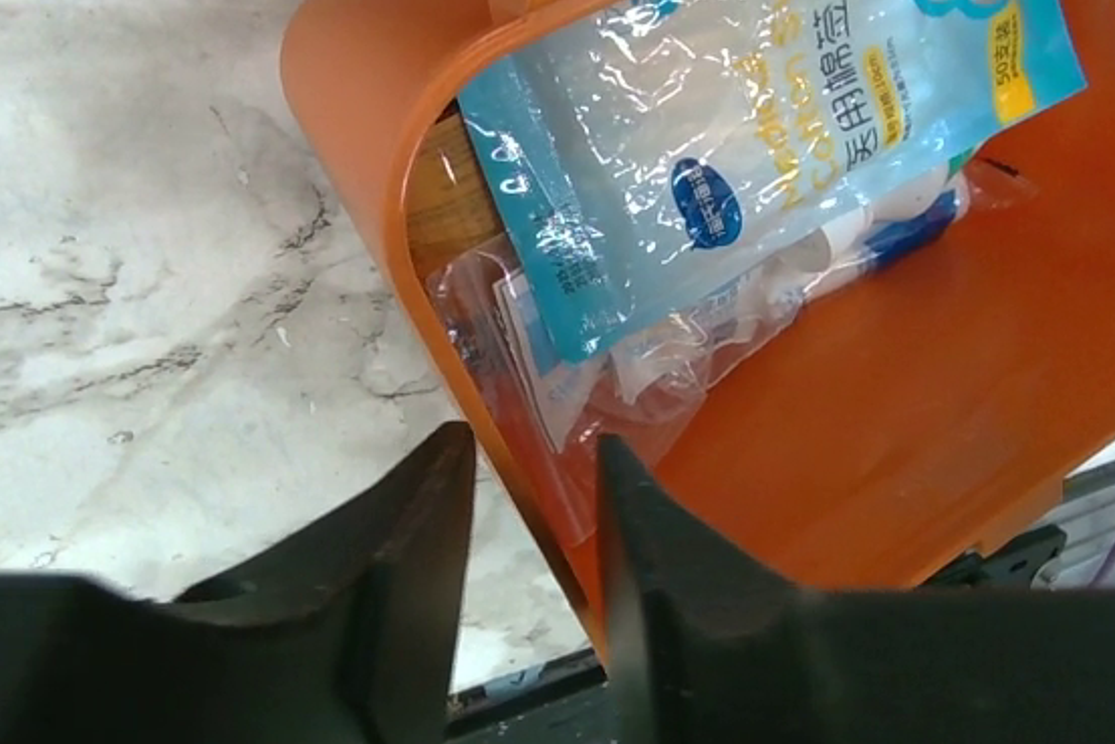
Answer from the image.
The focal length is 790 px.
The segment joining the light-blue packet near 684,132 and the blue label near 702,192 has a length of 1.5 cm.
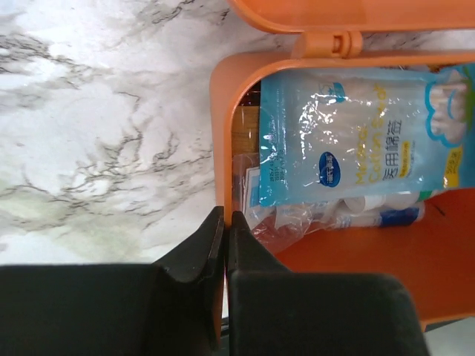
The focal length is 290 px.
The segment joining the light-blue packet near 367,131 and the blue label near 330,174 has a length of 3.6 cm.
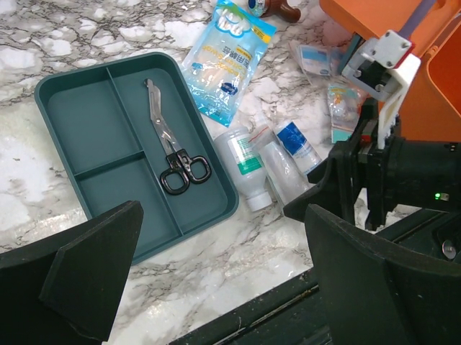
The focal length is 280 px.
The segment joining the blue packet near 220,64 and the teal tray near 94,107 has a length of 16.8 cm.
